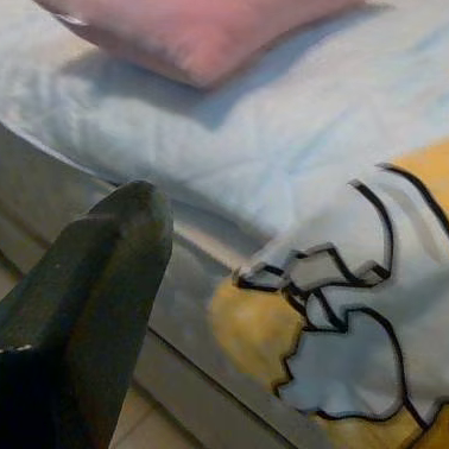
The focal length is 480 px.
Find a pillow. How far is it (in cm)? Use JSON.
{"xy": [191, 30], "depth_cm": 44.4}
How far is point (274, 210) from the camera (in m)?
0.358
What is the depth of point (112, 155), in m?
0.492
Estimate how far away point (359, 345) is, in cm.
28.3
